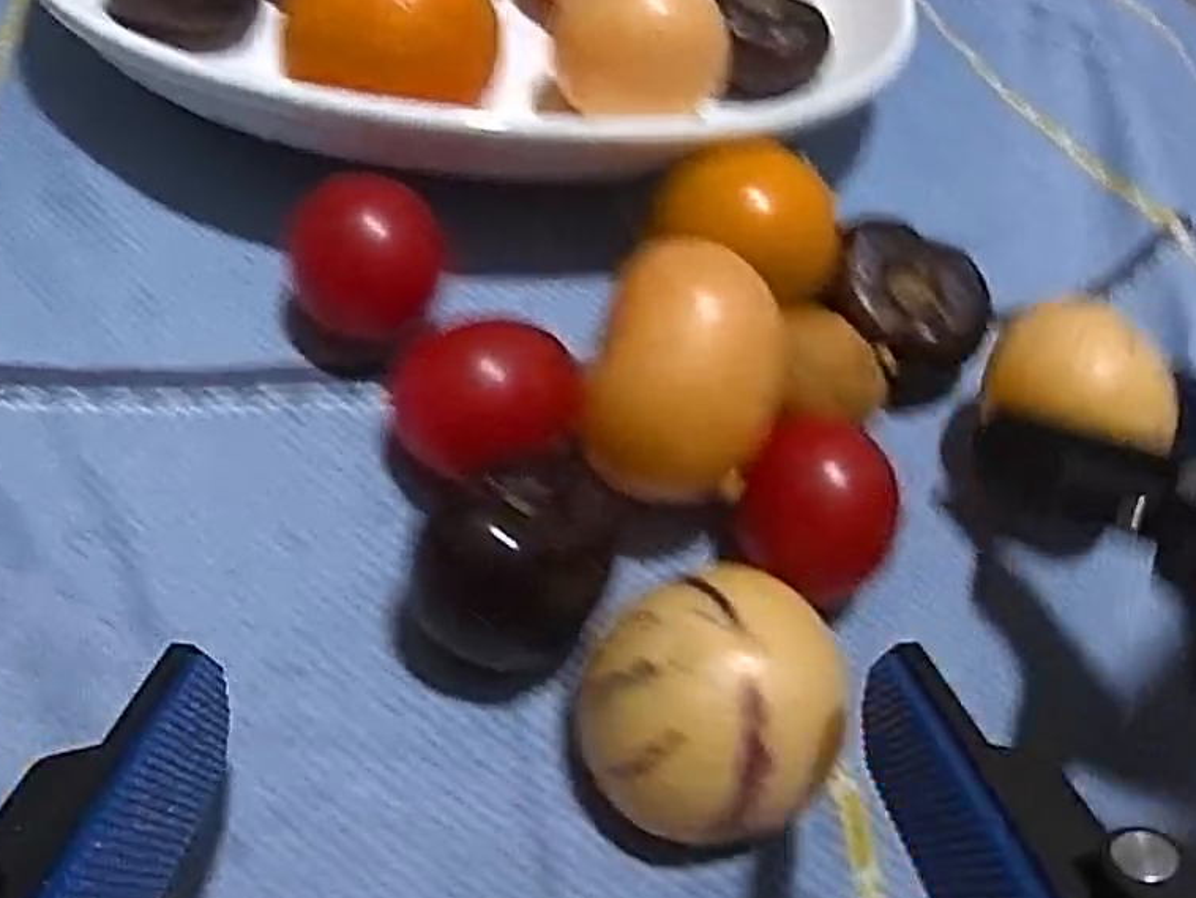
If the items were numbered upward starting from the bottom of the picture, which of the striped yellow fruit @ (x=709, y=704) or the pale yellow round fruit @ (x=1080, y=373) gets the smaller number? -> the striped yellow fruit
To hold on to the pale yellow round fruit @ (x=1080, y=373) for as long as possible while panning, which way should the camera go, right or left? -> right
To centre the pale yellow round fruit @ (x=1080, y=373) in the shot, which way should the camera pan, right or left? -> right
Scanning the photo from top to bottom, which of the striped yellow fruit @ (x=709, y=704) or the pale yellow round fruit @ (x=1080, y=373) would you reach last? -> the striped yellow fruit
